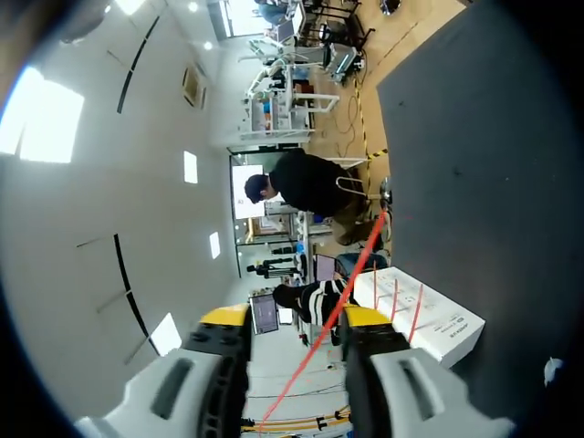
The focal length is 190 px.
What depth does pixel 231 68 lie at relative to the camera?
3.56 metres

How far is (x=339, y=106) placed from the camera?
2.42 metres

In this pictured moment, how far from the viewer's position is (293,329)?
3.45 meters

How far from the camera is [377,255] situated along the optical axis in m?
1.65

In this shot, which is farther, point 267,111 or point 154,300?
point 267,111

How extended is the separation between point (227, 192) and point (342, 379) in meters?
5.54

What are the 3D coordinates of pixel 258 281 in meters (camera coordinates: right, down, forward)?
(-1.210, 1.835, 5.823)

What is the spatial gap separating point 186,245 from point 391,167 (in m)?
3.45

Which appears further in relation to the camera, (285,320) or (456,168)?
(285,320)

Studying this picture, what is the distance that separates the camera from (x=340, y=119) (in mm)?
2465

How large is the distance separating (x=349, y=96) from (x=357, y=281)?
249.9 centimetres

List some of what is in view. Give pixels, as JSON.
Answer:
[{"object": "tape", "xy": [361, 261]}]

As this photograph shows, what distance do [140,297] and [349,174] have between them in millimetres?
2561

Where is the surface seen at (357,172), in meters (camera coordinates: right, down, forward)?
(0.736, -0.629, 2.212)

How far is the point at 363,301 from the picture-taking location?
35.4 centimetres

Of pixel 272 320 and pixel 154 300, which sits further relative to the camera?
pixel 272 320

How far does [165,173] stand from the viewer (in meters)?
2.32

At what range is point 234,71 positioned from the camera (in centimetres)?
359.4
